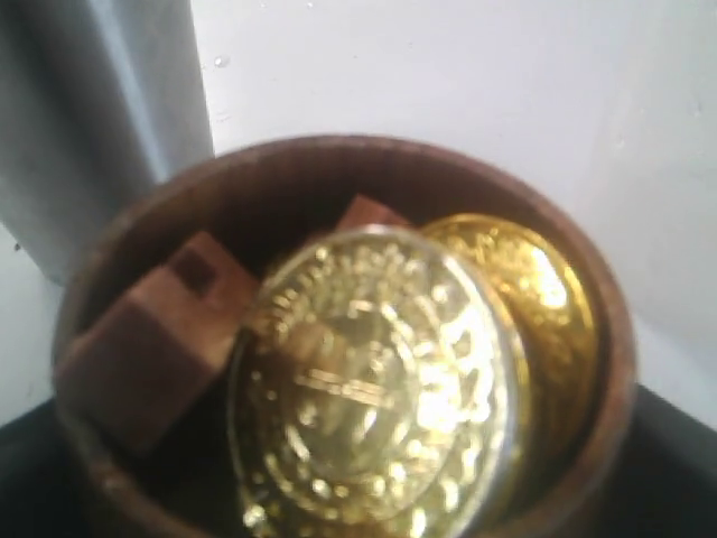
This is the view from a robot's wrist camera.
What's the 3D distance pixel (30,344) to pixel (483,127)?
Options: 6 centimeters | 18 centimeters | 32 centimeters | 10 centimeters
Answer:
18 centimeters
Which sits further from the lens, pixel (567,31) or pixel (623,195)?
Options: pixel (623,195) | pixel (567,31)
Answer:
pixel (567,31)
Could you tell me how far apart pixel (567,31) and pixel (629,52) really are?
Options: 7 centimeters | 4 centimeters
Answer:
4 centimeters
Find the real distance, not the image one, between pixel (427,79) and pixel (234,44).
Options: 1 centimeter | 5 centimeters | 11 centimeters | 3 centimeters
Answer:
11 centimeters
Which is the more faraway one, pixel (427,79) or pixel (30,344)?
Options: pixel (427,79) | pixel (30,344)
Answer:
pixel (427,79)
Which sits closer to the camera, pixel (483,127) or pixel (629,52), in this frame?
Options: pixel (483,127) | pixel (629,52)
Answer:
pixel (483,127)
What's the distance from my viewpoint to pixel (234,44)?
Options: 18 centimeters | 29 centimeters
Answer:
29 centimeters
